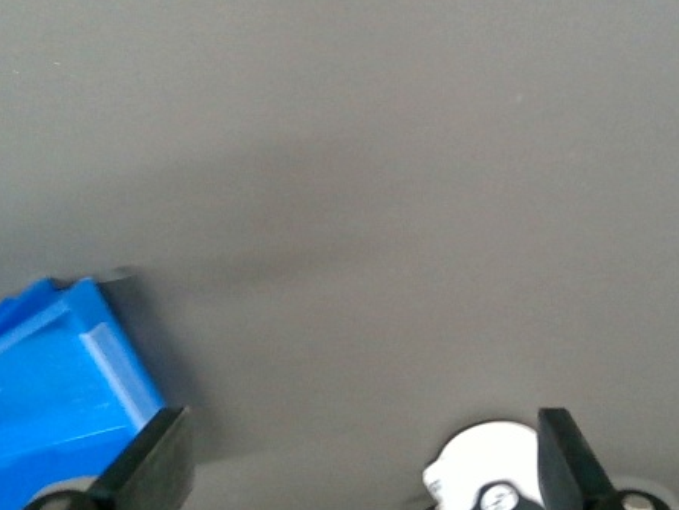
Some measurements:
Question: What's the camera's distance to the spot at (104, 209) in m?
Answer: 0.650

Question: How far from the camera would you say the spot at (621, 319) is in m?
Answer: 0.684

Question: How far off is the spot at (525, 96) from whoever took this picture in m?
Answer: 0.569

Question: How much distance lies between the spot at (627, 303) and the spot at (408, 312), point to point in m?
Answer: 0.260

Question: what depth is the spot at (408, 312) at
Use m.
Answer: 0.693

